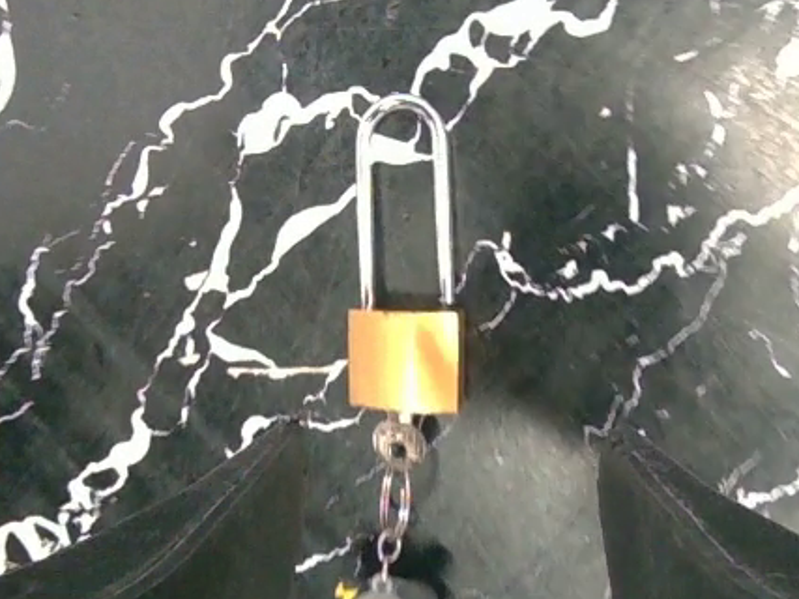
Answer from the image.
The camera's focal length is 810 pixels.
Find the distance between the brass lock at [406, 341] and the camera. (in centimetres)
20.4 centimetres
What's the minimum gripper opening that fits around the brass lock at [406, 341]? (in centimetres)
2.6 centimetres
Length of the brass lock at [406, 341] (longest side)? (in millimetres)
81 millimetres
